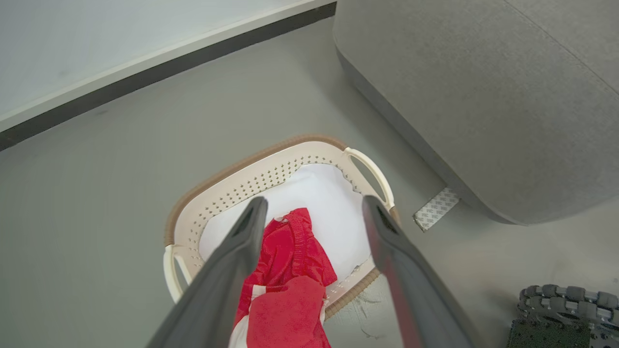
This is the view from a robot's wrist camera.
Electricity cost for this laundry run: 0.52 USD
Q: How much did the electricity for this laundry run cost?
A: The electricity for this laundry run cost 0.52 USD.
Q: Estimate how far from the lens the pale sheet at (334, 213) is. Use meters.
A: 0.42 m
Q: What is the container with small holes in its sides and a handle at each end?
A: A laundry basket
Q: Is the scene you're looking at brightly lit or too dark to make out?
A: Brightly lit
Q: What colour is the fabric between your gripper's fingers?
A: The fabric between my fingers is red, with a bit of white.
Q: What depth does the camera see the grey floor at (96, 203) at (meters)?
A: 0.47 m
